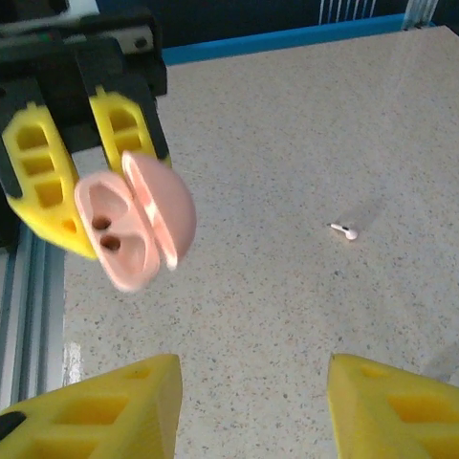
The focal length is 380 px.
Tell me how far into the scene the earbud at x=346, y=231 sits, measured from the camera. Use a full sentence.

The camera sees the earbud at x=346, y=231 at a depth of 41.5 cm.

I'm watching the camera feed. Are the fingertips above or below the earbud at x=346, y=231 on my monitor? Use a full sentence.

The fingertips appear below the earbud at x=346, y=231 in the image.

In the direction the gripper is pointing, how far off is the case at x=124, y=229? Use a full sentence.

Moving straight along its axis, the tool tip reaches the level of the case at x=124, y=229 after 6.1 cm.

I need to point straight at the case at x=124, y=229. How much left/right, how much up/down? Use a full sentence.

Lining the jaws up with the case at x=124, y=229 requires a translation of 4.9 cm left and 1.0 cm up.

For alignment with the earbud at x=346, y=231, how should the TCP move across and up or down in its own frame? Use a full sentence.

The alignment correction needed for the earbud at x=346, y=231 in the gripper's own frame is 10.5 cm right and 11.0 cm down.

